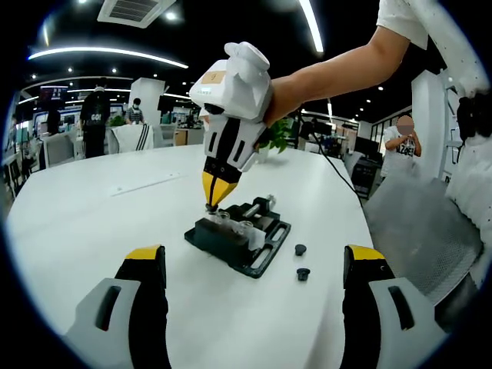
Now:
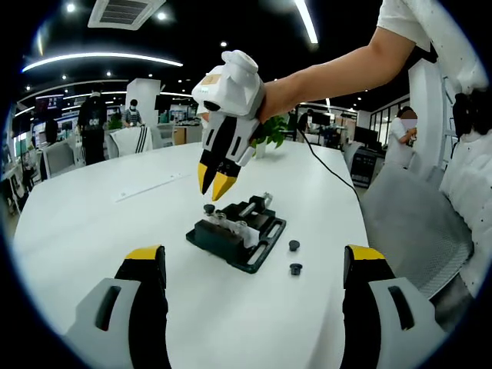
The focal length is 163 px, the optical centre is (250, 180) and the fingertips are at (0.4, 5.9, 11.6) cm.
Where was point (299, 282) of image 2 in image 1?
[306, 287]
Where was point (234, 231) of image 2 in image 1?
[238, 232]
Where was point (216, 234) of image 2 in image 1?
[218, 234]
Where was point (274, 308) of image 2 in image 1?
[279, 315]
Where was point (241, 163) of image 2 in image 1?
[244, 169]
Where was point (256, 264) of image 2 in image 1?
[260, 269]
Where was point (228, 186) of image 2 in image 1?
[228, 191]
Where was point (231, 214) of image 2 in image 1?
[234, 215]
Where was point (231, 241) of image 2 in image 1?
[234, 241]
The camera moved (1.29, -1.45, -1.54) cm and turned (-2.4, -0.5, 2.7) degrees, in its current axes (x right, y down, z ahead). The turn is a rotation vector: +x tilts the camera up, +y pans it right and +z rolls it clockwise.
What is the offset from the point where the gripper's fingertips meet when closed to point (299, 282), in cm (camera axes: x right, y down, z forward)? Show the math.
Same point in image 1: (306, 287)
Lens distortion: too large to triangulate
Depth ≈ 20.3 cm
Right of the camera ≈ 7.3 cm
Down from the camera ≈ 15.4 cm
Offset = (right, down, depth) - fingertips = (7.3, 15.4, 20.3) - (0.4, 5.9, 11.6) = (6.9, 9.5, 8.7) cm
Would the fingertips close on that exact spot? no
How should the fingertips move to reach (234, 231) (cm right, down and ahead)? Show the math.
Same point in image 1: (238, 232)
Lens distortion: small
Corrected for the turn = (238, 232) rotated by (2.4, 0.5, -2.7) degrees = (242, 225)
Shift in x = 242 - 234 = 8 px, too small to triangulate
Depth ≈ 24.2 cm
Right of the camera ≈ -2.5 cm
Down from the camera ≈ 7.9 cm
Offset = (right, down, depth) - fingertips = (-2.5, 7.9, 24.2) - (0.4, 5.9, 11.6) = (-2.9, 2.0, 12.6) cm
Would the fingertips close on that exact spot? no
